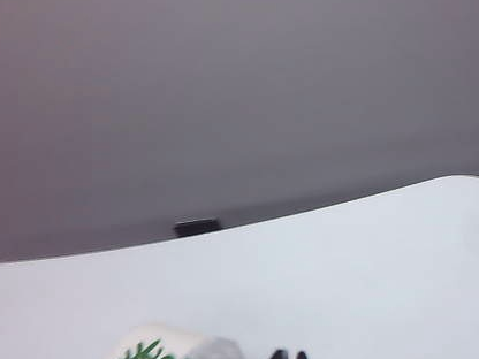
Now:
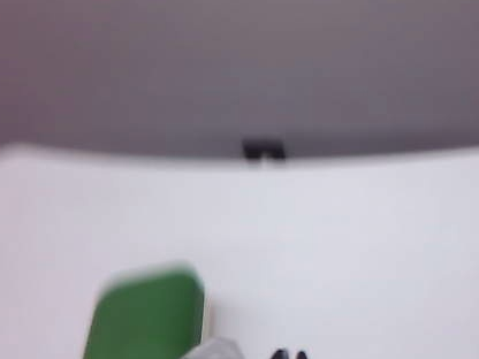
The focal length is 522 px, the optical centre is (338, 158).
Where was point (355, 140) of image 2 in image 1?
[293, 203]
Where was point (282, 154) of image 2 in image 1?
[219, 228]
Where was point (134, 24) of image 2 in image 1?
[36, 113]
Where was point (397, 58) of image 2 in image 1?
[321, 109]
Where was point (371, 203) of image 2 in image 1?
[296, 260]
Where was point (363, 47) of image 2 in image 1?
[283, 103]
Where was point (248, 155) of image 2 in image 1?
[181, 238]
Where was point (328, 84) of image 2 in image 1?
[254, 147]
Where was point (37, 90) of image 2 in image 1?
out of view
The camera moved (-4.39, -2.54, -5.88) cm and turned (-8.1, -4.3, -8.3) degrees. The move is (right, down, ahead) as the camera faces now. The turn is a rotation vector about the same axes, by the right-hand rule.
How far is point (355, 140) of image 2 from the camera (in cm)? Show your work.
In image 1: (293, 203)
Lens distortion: small
Without the rotation = (293, 203) rotated by (8.1, 4.3, 8.3) degrees = (332, 125)
Shift in x = 332 − 355 = -23 px
Pixels from centre = 332 − 338 = -6 px
Depth = (focal length × move right − pixels from centre × move ahead) / shift = (522 × (-4.39) − (-6) × (-5.88)) / (-23) = (-2291.58 − 35.28) / (-23) = -2326.86 / (-23) = 101.2 cm
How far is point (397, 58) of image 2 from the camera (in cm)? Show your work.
In image 1: (321, 109)
Lens distortion: small
Without the rotation = (321, 109) rotated by (8.1, 4.3, 8.3) degrees = (373, 34)
Shift in x = 373 − 397 = -24 px
Pixels from centre = 373 − 338 = 35 px
Depth = (focal length × move right − pixels from centre × move ahead) / shift = (522 × (-4.39) − 35 × (-5.88)) / (-24) = (-2291.58 − (-205.8)) / (-24) = -2085.78 / (-24) = 86.9 cm
